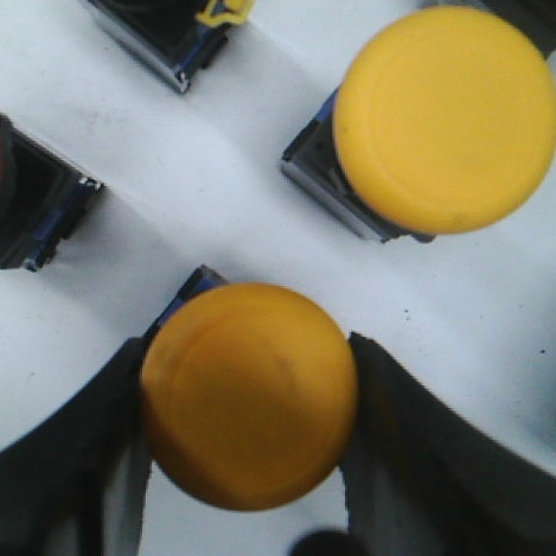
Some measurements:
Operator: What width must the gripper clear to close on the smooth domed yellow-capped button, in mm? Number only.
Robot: 38
